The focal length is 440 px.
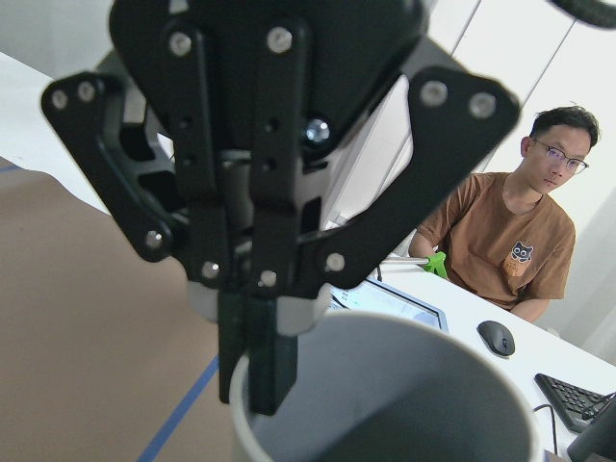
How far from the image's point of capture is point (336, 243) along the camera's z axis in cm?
11.2

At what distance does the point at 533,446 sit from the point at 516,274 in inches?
59.51

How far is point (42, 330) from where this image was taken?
403mm

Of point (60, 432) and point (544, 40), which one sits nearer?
point (60, 432)

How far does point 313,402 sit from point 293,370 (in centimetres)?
3.2

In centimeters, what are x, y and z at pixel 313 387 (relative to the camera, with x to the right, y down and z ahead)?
(0.1, 5.7, 16.2)

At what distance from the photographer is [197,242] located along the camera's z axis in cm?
12.8

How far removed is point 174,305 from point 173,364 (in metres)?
0.091

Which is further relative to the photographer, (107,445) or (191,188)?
(107,445)

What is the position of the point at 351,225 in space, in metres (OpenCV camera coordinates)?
(0.010, -0.001, 0.109)

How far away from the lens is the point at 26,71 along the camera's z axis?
1.310m

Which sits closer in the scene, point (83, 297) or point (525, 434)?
point (525, 434)

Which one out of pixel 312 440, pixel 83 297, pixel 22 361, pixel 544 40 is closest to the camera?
pixel 312 440

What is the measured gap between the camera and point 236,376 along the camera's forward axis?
0.413 feet

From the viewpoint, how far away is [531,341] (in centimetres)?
111.9

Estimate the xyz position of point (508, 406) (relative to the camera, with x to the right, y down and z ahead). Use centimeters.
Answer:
(5.8, 5.1, 12.9)

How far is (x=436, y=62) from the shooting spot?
0.098 m

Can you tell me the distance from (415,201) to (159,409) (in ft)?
1.174

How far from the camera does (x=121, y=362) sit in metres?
0.409

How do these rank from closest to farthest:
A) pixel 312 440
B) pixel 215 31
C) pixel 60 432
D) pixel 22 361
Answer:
1. pixel 215 31
2. pixel 312 440
3. pixel 60 432
4. pixel 22 361

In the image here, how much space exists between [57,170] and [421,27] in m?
0.950

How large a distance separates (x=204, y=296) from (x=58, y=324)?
1.167ft

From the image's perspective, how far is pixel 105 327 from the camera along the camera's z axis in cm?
43.7
